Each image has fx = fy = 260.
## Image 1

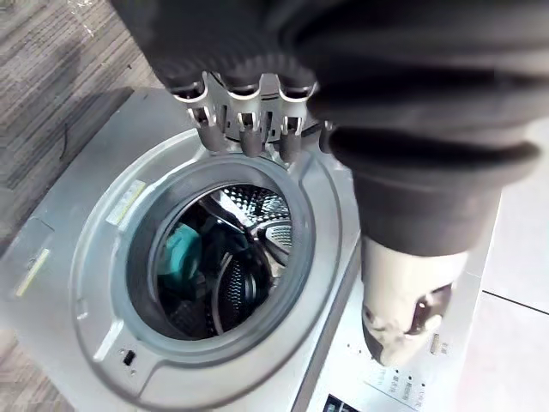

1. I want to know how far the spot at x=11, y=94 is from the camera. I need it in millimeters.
roughly 457 millimeters
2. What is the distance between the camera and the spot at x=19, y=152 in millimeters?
roughly 487 millimeters
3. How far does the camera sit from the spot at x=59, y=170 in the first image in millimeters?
roughly 548 millimeters
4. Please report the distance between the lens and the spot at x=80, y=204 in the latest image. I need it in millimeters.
roughly 478 millimeters
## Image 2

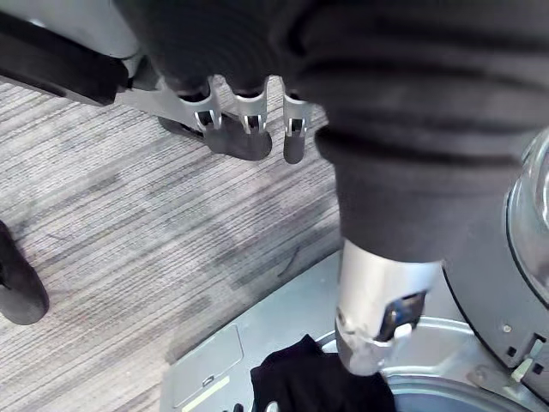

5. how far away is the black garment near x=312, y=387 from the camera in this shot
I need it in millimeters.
roughly 310 millimeters
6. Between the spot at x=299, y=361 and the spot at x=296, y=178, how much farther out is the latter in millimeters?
roughly 147 millimeters
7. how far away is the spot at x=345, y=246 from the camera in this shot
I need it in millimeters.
roughly 66 millimeters
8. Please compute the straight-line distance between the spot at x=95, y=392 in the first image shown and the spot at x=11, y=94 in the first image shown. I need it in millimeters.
roughly 525 millimeters
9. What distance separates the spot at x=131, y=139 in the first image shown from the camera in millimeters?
roughly 526 millimeters
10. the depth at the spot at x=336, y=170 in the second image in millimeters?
roughly 59 millimeters
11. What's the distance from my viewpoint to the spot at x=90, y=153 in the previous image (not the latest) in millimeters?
roughly 545 millimeters
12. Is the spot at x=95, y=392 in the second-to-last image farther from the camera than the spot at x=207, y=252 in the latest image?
no
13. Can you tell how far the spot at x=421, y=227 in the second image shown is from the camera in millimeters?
roughly 52 millimeters
